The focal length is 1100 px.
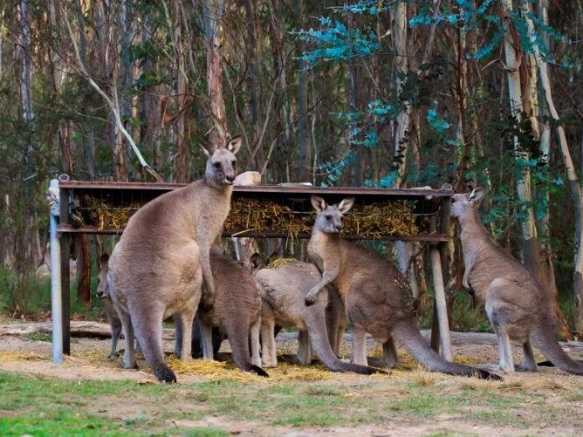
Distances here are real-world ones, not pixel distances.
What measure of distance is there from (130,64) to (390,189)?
13.1 meters

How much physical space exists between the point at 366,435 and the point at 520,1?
9.36 meters

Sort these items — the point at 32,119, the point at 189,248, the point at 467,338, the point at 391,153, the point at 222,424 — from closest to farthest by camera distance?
the point at 222,424 → the point at 189,248 → the point at 467,338 → the point at 391,153 → the point at 32,119

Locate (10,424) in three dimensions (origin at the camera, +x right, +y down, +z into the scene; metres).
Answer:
(-1.74, 1.27, 6.80)

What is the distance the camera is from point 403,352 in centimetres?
1263

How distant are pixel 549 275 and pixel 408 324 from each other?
6404 millimetres

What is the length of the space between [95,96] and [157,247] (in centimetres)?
1307

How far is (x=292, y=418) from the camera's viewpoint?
737cm

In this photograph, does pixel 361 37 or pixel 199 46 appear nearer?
pixel 361 37

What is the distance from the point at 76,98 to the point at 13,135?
1.73 meters

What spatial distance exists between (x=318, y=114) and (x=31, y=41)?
7.13 metres

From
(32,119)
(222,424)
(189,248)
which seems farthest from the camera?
(32,119)

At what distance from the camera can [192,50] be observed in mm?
20390

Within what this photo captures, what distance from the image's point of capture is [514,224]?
1938cm

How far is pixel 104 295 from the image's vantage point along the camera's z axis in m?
11.2

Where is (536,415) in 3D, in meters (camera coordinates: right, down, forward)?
(1.74, 1.40, 7.77)

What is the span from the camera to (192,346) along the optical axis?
1132 cm

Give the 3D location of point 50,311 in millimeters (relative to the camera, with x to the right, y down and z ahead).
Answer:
(-4023, 1557, 18329)

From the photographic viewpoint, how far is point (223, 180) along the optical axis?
10660mm

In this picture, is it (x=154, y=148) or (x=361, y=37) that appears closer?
(x=361, y=37)

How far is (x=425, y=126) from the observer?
19.9 m

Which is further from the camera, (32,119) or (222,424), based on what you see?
(32,119)

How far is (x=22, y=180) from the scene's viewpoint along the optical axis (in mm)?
22712
